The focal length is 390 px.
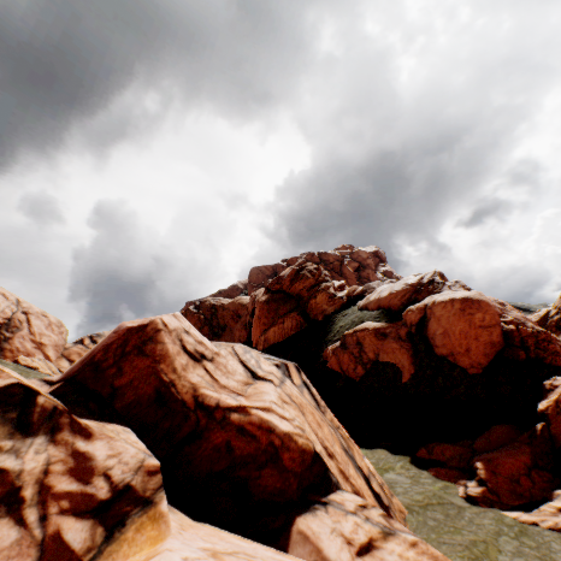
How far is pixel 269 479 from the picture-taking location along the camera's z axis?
9173 mm

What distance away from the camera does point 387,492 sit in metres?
16.3

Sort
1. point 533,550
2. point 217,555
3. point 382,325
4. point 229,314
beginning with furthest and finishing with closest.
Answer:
1. point 229,314
2. point 382,325
3. point 533,550
4. point 217,555

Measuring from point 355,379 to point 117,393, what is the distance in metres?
23.8

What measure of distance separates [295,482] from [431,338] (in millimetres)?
21157

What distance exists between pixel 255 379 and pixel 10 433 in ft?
23.9

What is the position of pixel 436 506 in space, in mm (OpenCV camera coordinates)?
(6469, 9544, 16935)

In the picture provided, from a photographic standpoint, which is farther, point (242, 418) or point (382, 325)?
point (382, 325)

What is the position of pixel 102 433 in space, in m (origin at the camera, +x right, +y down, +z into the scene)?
(-3.53, 3.06, 7.41)

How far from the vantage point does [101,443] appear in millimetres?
7167

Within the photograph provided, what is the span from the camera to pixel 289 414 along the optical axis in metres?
11.1

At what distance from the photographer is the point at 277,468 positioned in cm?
927

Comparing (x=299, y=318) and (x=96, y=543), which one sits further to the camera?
(x=299, y=318)

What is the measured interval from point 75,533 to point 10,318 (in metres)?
78.9

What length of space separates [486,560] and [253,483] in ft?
31.3

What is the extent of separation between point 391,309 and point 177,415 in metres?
27.3

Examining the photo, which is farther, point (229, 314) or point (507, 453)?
point (229, 314)

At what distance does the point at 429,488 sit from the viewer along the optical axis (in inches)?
732

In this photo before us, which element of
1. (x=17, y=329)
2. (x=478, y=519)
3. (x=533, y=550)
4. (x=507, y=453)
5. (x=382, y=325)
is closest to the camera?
(x=533, y=550)

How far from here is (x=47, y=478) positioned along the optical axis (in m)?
6.20

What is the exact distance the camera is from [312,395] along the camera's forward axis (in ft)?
51.3

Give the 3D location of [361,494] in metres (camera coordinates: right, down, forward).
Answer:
(2.60, 7.03, 12.97)

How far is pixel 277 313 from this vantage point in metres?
47.6
